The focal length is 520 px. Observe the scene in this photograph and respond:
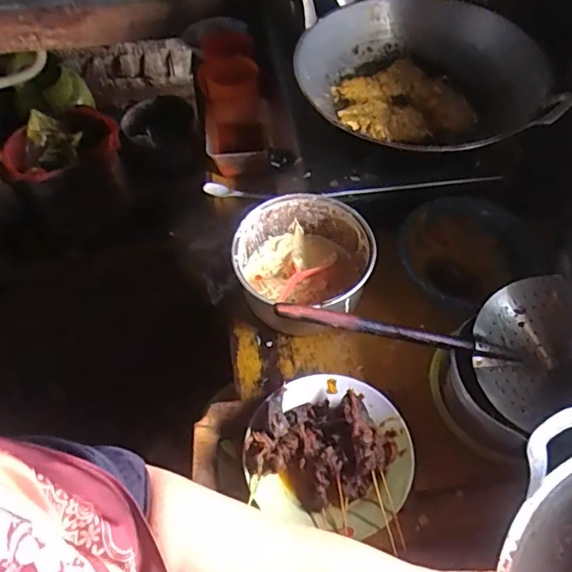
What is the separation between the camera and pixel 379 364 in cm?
76.7

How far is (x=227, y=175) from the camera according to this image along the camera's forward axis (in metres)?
1.021

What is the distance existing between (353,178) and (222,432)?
0.442 metres

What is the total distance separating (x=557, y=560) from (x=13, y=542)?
19.66 inches

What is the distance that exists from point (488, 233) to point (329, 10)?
1.584ft

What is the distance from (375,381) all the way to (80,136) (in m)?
1.252

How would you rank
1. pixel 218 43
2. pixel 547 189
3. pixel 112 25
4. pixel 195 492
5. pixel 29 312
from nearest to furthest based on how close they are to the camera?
pixel 195 492
pixel 547 189
pixel 218 43
pixel 112 25
pixel 29 312

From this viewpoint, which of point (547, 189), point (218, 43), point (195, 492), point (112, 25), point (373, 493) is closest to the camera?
point (195, 492)

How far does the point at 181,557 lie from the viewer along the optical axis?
318 mm

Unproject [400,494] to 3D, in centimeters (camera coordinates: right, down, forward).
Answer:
(13.4, 24.2, 61.2)

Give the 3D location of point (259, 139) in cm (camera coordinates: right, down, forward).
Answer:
(-5.7, -31.3, 111.0)

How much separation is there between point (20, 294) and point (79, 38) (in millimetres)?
942

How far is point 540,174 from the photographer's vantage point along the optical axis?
0.828 meters

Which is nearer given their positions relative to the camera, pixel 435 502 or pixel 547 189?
pixel 435 502

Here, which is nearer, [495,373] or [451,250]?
[495,373]

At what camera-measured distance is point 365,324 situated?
2.114 ft

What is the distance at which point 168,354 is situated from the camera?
2.031m

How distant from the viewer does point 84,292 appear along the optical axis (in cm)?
187.2

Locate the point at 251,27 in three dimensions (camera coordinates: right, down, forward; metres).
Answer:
(-0.083, -0.615, 1.231)

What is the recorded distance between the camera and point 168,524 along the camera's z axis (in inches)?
12.98

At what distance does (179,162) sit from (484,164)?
4.235 ft

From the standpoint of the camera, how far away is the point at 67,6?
3.999 ft

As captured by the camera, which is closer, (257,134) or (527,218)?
(527,218)
